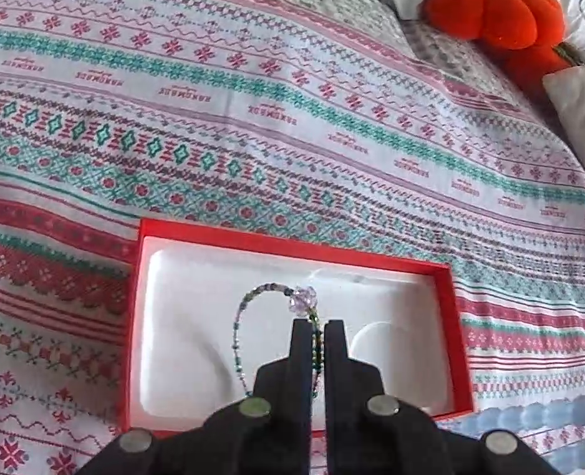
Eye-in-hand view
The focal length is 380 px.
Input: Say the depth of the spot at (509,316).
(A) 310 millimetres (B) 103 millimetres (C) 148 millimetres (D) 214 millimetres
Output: A
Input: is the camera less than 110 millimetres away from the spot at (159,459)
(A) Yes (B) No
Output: A
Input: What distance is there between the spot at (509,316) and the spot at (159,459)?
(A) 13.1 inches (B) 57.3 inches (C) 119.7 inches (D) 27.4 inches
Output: A
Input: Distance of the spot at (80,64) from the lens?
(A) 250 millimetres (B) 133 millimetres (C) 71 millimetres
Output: A
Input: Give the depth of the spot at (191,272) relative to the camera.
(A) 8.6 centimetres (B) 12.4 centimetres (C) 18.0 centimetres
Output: C
